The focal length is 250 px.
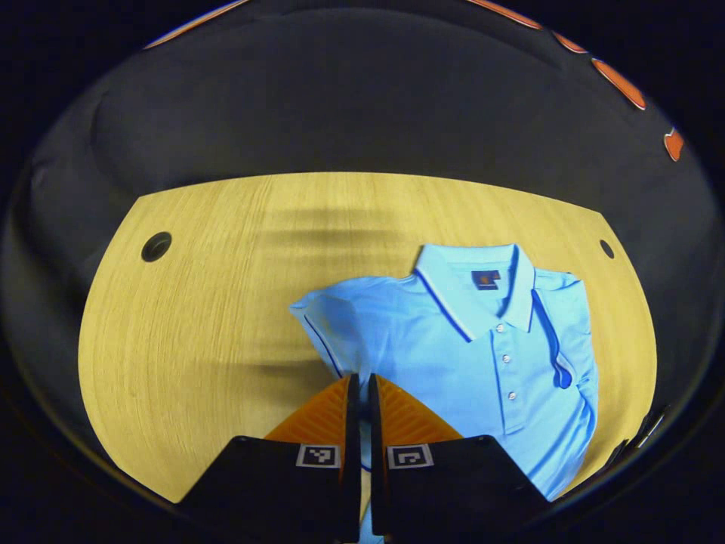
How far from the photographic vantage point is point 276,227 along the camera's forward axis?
286 mm

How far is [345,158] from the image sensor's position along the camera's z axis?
12.31 inches

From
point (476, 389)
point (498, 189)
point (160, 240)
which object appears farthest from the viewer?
point (498, 189)

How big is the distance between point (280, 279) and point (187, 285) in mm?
122

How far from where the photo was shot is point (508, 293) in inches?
9.94

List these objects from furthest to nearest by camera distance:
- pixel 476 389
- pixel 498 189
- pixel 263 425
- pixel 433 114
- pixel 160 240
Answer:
pixel 498 189 > pixel 160 240 > pixel 433 114 > pixel 476 389 > pixel 263 425

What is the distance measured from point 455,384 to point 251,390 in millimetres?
194

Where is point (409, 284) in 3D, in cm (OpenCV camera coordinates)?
(5.0, 1.5, 25.2)

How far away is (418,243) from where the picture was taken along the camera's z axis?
0.287 m

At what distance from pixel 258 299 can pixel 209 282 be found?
0.071m

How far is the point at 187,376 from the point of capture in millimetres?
179

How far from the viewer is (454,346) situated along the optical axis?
0.727 ft

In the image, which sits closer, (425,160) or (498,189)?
(425,160)

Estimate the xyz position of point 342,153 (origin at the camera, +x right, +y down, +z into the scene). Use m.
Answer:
(-0.028, -0.190, 0.304)

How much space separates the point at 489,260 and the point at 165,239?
45.2cm

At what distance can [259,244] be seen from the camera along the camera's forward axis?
271 mm

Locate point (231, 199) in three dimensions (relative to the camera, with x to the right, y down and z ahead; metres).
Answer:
(-0.197, -0.126, 0.311)

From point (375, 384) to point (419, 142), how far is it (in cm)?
32.2

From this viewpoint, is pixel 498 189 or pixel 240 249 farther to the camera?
pixel 498 189

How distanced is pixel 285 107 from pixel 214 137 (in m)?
0.113

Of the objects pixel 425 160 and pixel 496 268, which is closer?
pixel 496 268

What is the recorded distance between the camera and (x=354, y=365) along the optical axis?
0.162 metres

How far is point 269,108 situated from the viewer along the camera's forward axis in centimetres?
21.1
